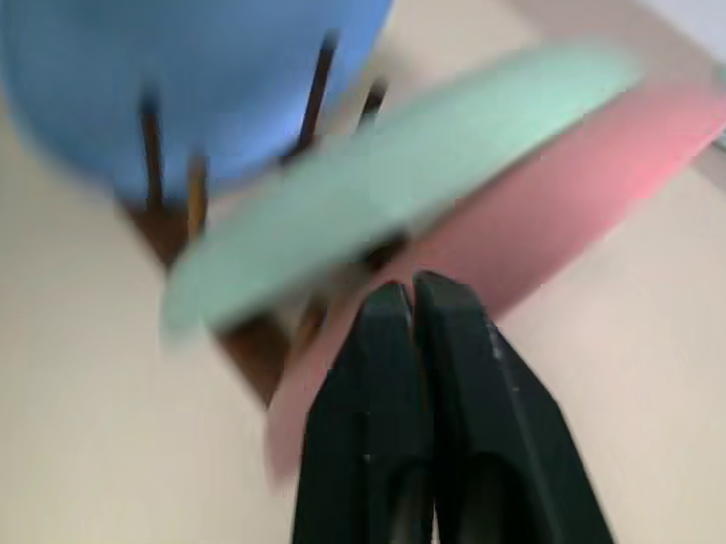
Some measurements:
Query: How far would I have to move to get from the surface at (537, 415) to the surface at (243, 107) in a straight line?
(a) 0.089 meters (b) 0.051 meters (c) 0.154 meters (d) 0.269 meters
Result: (d) 0.269 meters
Query: State how much farther from the camera the surface at (287, 3) is than the surface at (537, 415).
(a) 0.204 meters (b) 0.384 meters
Result: (a) 0.204 meters
Query: Quick one: the surface at (582, 142) nearer the lens than the surface at (389, 375)?
(a) Yes (b) No
Result: (b) No
Query: Tell me how far into the scene the surface at (551, 224) sits, measured from the camera.
(a) 0.155 meters (b) 0.109 meters
Result: (b) 0.109 meters
Query: What's the distance to the surface at (250, 276) from the camera position?
(a) 0.220 meters (b) 0.484 meters (c) 0.327 meters (d) 0.149 meters
Result: (d) 0.149 meters
